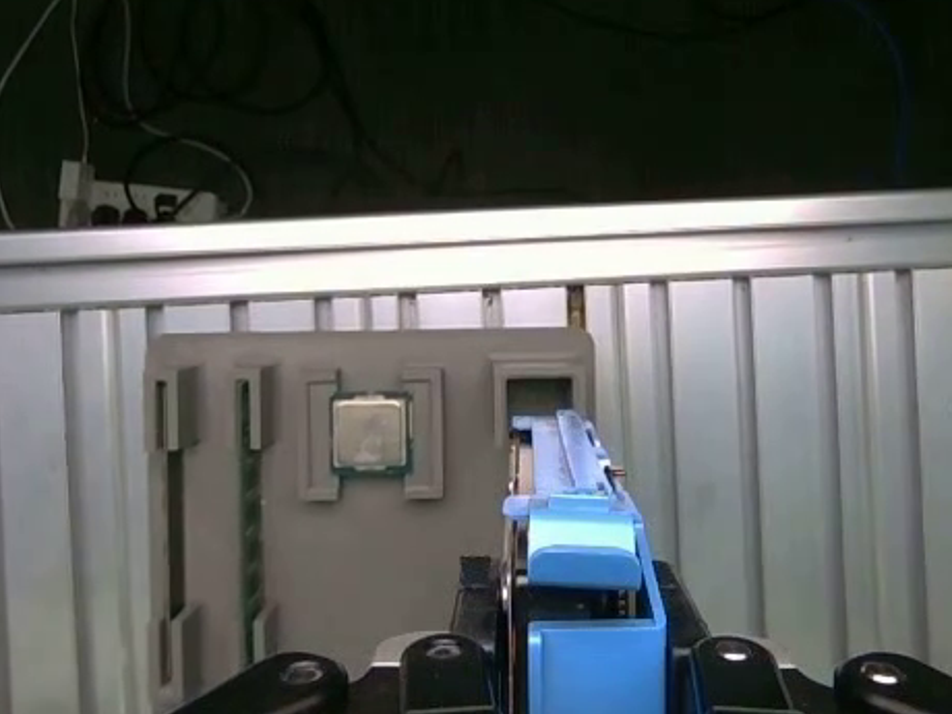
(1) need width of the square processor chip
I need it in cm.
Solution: 3.4 cm
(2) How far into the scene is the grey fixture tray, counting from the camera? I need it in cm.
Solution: 37.6 cm
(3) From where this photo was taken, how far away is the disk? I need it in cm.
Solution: 13.3 cm
